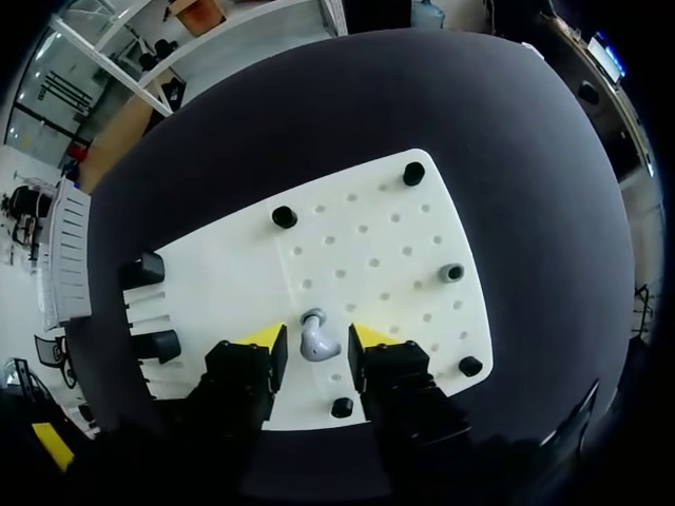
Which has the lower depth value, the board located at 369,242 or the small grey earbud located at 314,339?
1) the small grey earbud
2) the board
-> 1
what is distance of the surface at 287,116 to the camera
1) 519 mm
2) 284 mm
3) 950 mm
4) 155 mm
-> 4
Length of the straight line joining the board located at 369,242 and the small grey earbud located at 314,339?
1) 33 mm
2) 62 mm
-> 2
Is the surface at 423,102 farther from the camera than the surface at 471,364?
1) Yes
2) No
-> 1
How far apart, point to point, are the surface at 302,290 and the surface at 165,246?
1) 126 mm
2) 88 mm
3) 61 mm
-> 1
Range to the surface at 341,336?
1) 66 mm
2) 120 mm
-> 2
